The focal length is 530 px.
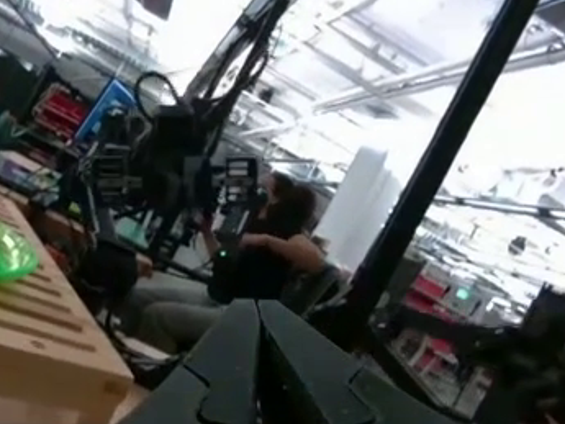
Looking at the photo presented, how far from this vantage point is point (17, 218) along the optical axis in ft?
1.685

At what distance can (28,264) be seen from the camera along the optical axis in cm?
32.9

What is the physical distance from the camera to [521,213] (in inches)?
210.44

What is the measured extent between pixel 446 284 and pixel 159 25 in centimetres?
399.2

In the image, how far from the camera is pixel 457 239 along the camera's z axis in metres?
5.721

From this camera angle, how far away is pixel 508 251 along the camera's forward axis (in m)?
5.546

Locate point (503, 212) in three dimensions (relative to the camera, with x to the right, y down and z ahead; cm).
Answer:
(212.2, 0.7, 547.2)

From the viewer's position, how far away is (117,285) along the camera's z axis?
27.76 inches

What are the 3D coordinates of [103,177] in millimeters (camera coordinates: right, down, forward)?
(-197, -38, 564)

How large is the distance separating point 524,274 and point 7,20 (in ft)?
18.479

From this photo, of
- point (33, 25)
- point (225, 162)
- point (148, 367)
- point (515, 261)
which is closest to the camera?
point (225, 162)

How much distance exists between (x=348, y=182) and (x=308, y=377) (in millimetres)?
5437

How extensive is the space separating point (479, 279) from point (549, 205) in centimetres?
104.7

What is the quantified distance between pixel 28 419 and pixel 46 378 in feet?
0.998

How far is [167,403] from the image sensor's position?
0.061 m

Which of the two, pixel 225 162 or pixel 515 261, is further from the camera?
pixel 515 261

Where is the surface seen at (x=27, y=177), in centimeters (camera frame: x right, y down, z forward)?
(-98.1, -13.4, 192.8)

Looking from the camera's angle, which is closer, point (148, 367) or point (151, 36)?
point (148, 367)

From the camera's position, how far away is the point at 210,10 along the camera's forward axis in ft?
16.579

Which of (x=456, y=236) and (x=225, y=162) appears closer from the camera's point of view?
(x=225, y=162)

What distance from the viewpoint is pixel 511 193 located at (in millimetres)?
5376

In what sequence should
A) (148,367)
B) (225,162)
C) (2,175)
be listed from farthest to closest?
(2,175) → (148,367) → (225,162)

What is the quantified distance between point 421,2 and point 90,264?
12.434 feet
